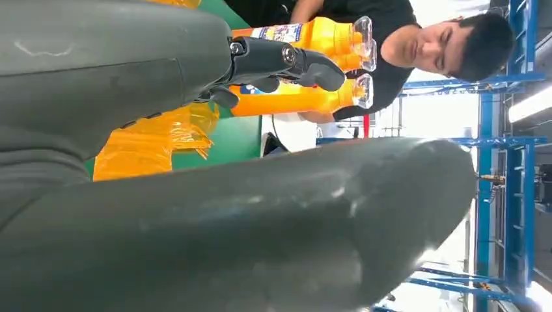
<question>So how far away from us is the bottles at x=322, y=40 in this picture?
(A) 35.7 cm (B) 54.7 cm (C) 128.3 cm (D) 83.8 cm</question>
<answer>A</answer>
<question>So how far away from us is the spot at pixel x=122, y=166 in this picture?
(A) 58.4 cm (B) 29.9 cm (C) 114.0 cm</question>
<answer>B</answer>
